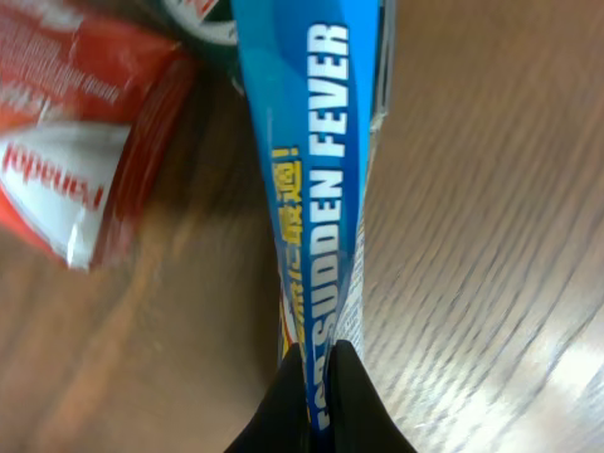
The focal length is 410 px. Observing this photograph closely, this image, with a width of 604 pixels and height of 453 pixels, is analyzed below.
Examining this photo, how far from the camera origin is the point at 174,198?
0.571ft

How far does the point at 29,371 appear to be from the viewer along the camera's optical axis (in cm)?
18.9

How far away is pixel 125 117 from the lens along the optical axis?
138 mm

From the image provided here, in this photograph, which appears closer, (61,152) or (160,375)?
(61,152)

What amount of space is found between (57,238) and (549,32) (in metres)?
0.197

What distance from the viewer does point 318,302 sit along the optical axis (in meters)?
0.076

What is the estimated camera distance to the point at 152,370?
0.605 feet

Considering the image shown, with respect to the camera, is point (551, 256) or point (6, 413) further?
point (6, 413)

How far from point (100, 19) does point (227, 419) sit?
16.5cm

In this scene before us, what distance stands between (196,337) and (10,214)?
84mm

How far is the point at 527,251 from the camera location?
16.3 centimetres

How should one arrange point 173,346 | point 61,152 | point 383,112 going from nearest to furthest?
point 61,152, point 383,112, point 173,346

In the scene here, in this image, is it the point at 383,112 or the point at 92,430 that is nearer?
the point at 383,112

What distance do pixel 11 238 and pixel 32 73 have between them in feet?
0.267

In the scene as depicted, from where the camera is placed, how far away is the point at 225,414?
0.603 ft

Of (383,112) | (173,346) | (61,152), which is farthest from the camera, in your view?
(173,346)

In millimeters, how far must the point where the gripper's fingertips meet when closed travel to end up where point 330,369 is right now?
19

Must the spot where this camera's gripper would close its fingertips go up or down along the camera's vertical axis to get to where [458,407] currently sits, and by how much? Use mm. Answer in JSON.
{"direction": "down", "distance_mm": 44}

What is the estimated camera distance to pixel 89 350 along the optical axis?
0.609 feet

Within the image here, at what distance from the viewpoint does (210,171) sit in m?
0.171

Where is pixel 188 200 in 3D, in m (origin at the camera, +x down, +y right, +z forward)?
(-0.011, -0.048, 0.174)

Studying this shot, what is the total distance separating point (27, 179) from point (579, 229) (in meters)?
0.208

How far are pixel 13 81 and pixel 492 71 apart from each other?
0.564ft

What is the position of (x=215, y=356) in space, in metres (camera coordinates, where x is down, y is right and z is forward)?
(0.057, -0.038, 0.181)

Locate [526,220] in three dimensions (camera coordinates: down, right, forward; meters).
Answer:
(-0.002, 0.092, 0.162)

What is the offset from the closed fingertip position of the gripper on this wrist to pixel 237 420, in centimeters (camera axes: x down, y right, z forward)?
(5.2, -3.3, 8.9)

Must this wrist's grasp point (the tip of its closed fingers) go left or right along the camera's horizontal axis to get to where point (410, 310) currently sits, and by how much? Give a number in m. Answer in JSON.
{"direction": "right", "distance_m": 0.042}
